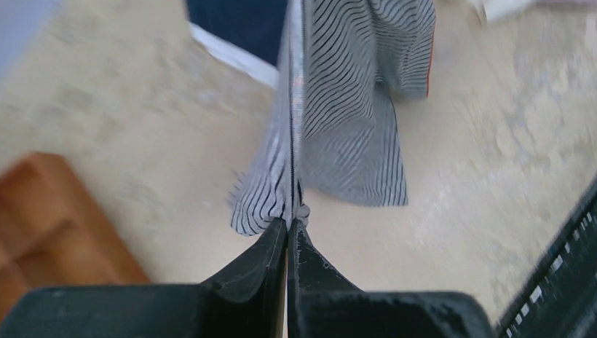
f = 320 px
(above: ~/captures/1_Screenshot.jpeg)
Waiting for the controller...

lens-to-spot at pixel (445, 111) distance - 16 in.
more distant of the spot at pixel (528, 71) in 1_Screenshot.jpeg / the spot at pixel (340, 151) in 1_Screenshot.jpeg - The spot at pixel (528, 71) in 1_Screenshot.jpeg.
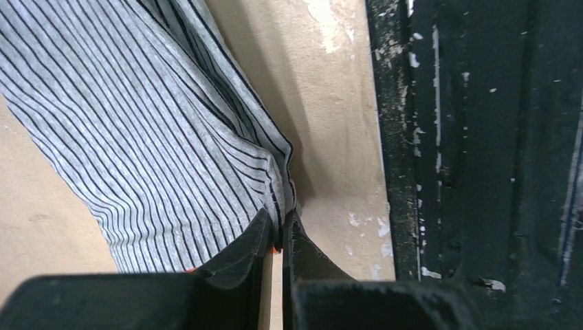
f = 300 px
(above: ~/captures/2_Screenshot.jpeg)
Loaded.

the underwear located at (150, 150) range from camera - 7 in.
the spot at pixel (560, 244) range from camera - 5 in.
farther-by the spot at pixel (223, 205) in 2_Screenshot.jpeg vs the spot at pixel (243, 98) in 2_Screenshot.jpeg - 1 in.
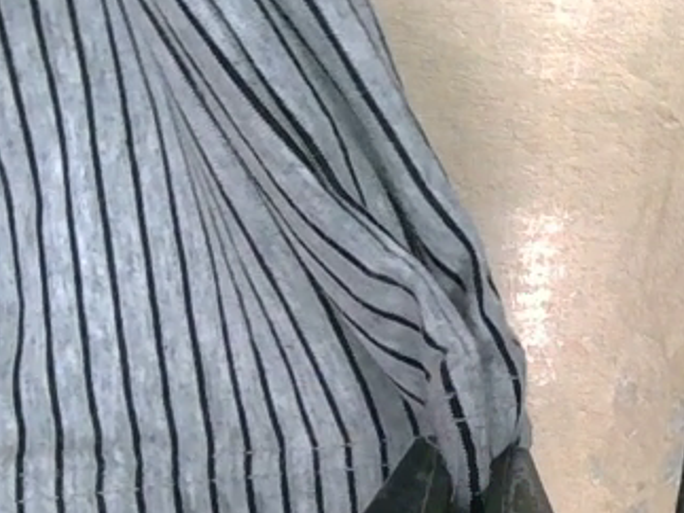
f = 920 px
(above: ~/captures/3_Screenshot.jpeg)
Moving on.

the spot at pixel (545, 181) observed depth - 8 in.
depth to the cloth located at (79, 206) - 7 in.
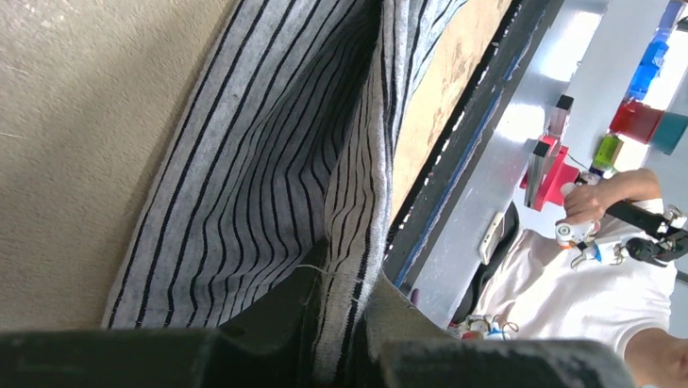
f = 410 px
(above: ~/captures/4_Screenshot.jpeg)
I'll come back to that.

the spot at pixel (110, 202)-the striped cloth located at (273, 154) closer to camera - The spot at pixel (110, 202).
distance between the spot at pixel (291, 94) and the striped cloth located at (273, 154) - 1 in.
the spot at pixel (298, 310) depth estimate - 3 in.
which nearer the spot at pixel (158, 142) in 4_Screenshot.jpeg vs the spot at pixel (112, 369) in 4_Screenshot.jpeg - The spot at pixel (112, 369) in 4_Screenshot.jpeg.
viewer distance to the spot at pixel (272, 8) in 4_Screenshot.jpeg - 5 in.
